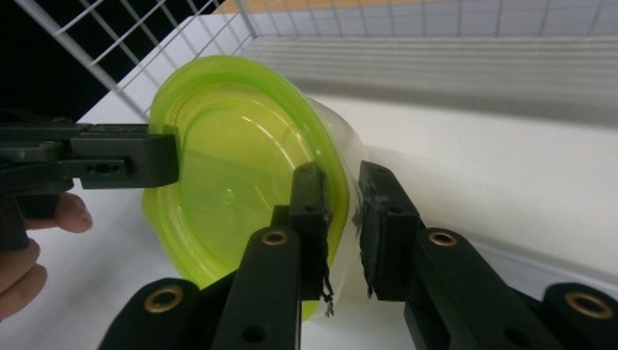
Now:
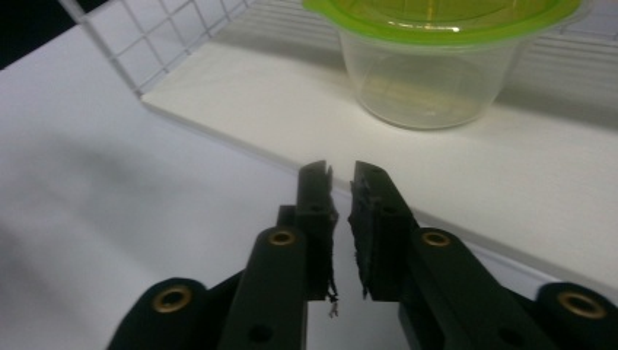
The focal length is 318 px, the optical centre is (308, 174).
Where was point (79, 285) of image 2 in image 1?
[138, 286]
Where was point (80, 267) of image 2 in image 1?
[138, 274]
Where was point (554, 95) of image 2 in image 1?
[484, 93]
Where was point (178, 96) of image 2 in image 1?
hidden
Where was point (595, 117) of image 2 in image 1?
[515, 108]
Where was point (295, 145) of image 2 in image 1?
hidden
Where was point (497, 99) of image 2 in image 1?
[438, 103]
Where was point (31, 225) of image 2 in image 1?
[101, 247]
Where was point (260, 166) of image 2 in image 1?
hidden
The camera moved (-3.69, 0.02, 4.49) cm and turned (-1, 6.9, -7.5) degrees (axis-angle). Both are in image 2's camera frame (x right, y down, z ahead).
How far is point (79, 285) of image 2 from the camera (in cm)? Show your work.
Match in image 1: (138, 286)
Lens distortion: small
With the camera's turn undone = (138, 286) rotated by (1, -6.9, 7.5) degrees = (72, 261)
Shift in y = 261 - 285 = -24 px
Pixels from centre = 261 - 174 = 87 px
Depth = (focal length · move down - pixels from centre · move ahead) / shift = (318 · 0.02 - 87 · 4.49) / (-24) = (6.36 - 390.63) / (-24) = -384.27 / (-24) = 16.0 cm
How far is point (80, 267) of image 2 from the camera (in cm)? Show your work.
Match in image 1: (138, 274)
Lens distortion: small
With the camera's turn undone = (138, 274) rotated by (1, -6.9, 7.5) degrees = (74, 248)
Shift in y = 248 - 267 = -19 px
Pixels from centre = 248 - 174 = 74 px
Depth = (focal length · move down - pixels from centre · move ahead) / shift = (318 · 0.02 - 74 · 4.49) / (-19) = (6.36 - 332.26) / (-19) = -325.9 / (-19) = 17.2 cm
